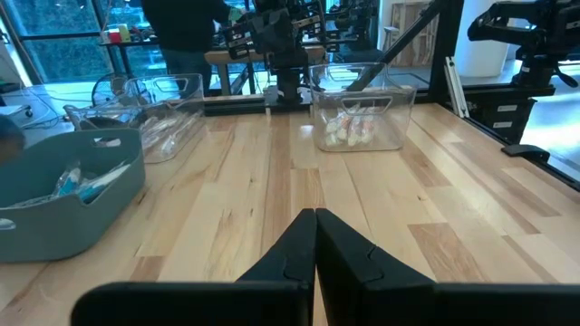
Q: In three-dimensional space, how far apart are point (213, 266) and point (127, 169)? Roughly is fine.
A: 195 millimeters
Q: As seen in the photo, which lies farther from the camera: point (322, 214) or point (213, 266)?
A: point (213, 266)
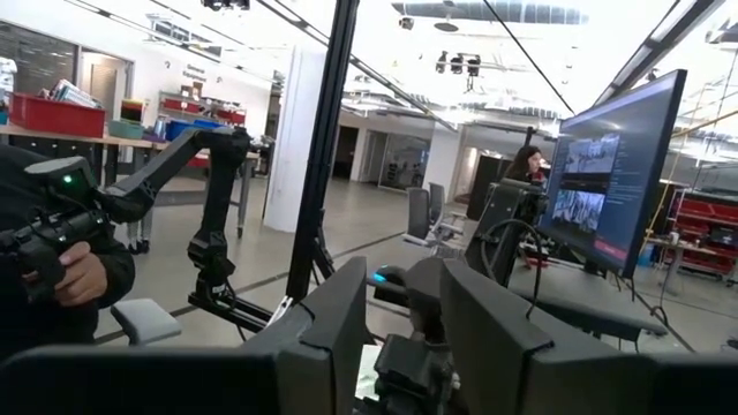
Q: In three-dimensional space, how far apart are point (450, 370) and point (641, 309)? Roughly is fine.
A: 990 millimeters
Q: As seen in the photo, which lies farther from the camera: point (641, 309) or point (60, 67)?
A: point (60, 67)
